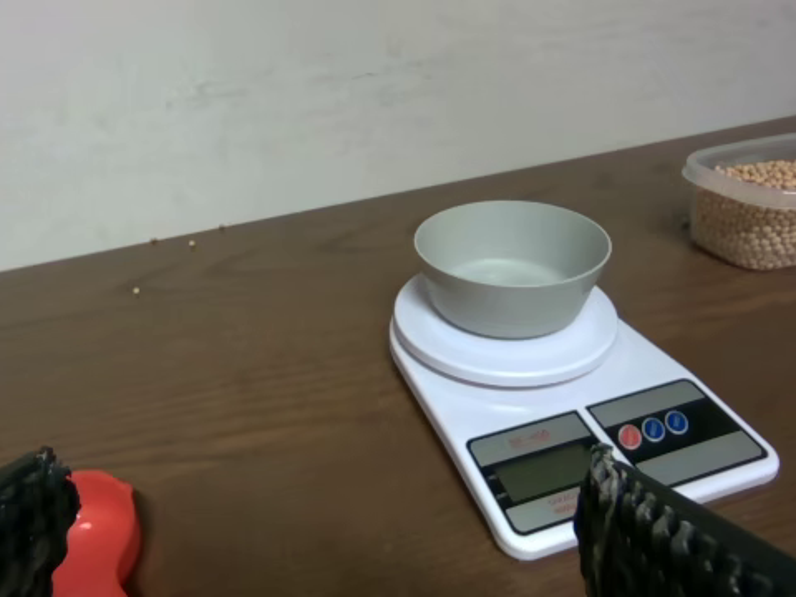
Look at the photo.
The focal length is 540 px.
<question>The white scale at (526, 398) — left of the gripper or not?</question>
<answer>No</answer>
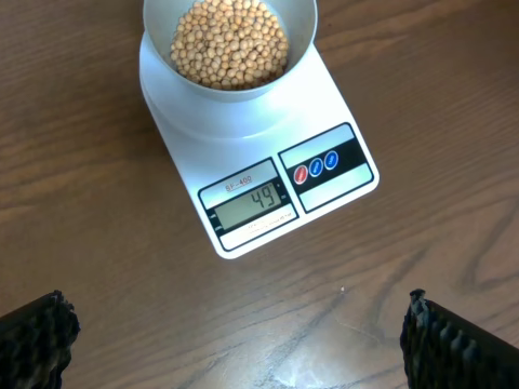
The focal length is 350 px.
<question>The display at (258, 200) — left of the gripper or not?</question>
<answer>No</answer>
